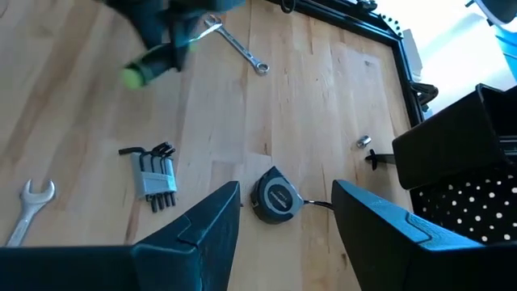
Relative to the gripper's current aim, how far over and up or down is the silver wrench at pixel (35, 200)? 24.5 centimetres left, then 9.0 centimetres down
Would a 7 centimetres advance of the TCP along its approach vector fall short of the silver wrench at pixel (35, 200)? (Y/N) Y
